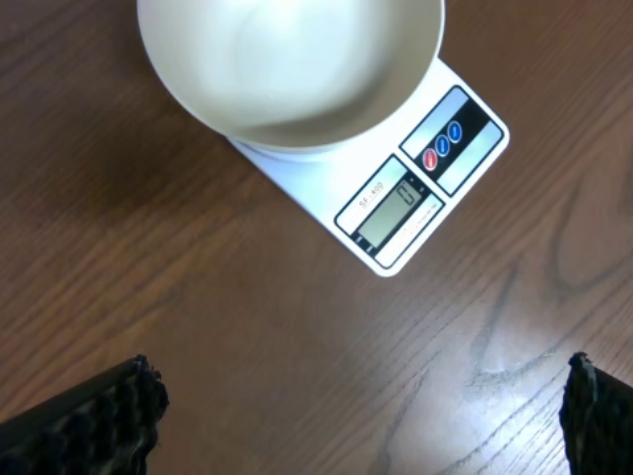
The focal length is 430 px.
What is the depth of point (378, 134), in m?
0.315
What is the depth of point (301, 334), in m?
0.323
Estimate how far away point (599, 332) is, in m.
0.341
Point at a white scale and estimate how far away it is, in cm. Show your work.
Position in the image: (382, 185)
Opposite edges: (310, 213), (443, 64)
Size in pixels = √((443 − 310)² + (213 − 64)²) = 200 px
Actual size ≈ 15.0 cm
Distance from the camera = focal length × actual size / size in pixels = 430 × 15.0 / 200 = 32.2 cm
